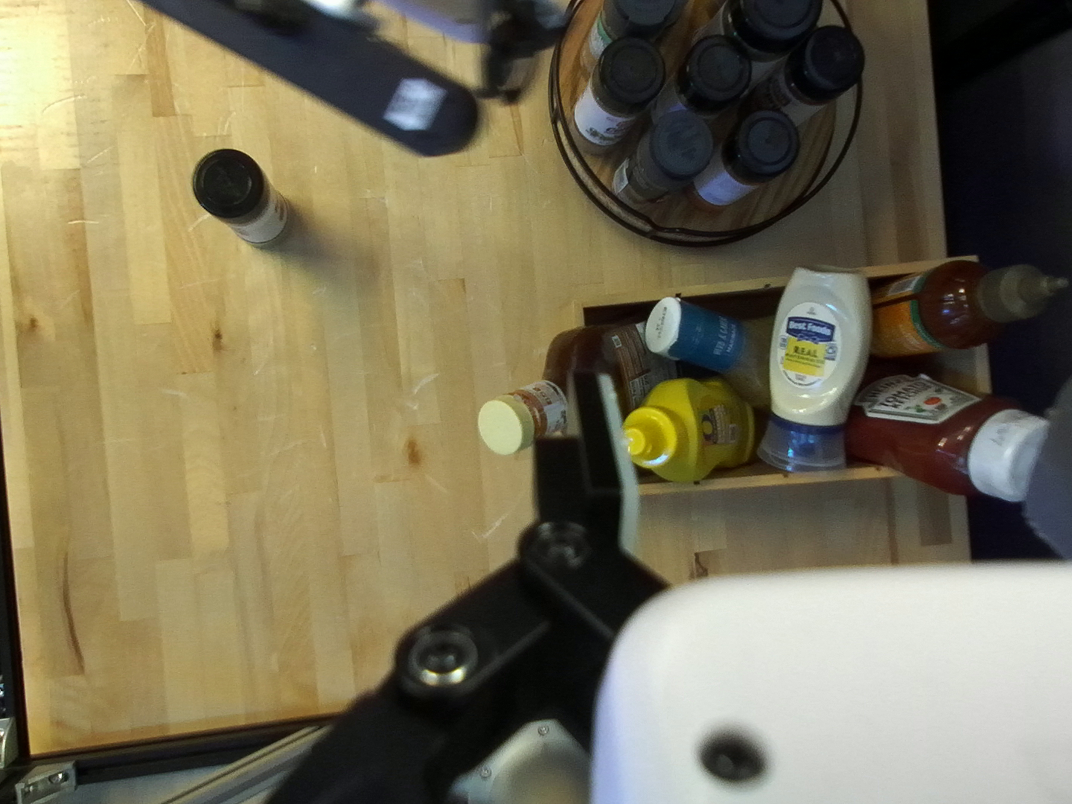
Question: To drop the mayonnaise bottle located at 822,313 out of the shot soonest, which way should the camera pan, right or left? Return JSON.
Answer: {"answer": "left"}

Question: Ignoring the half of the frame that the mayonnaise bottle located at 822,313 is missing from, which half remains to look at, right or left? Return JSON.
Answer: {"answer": "right"}

